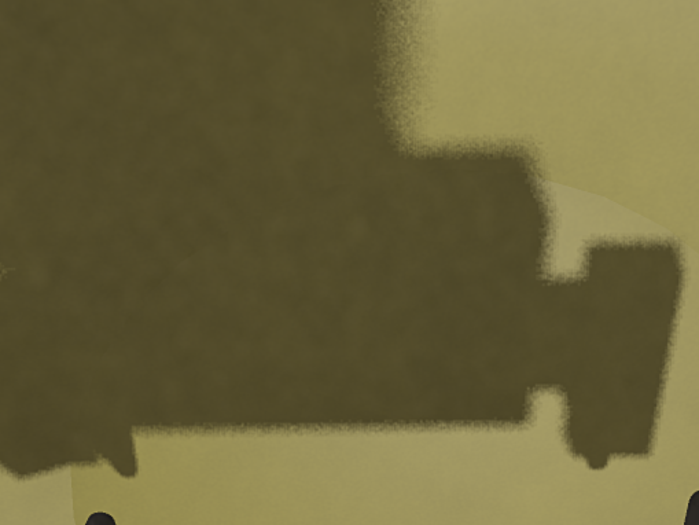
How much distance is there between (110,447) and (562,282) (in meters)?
0.085

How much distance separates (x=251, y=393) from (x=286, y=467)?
1.7 cm

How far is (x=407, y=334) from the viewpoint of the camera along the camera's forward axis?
0.109 metres

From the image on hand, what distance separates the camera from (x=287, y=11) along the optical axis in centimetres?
8.2

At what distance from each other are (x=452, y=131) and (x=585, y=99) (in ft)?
0.062

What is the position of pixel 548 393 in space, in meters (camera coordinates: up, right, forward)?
(-0.023, 0.035, 0.114)

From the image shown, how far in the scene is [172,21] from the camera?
0.263 feet

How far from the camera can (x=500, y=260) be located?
0.104m

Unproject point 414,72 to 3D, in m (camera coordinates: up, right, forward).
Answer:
(0.026, 0.009, 0.089)

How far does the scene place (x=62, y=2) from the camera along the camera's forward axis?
76 mm

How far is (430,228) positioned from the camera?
102 mm

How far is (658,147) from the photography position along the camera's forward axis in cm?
9.5

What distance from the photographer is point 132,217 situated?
0.097 metres

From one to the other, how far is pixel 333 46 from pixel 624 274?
0.197 feet

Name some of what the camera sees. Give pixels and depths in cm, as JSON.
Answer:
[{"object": "plate", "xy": [337, 261], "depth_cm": 10.4}]
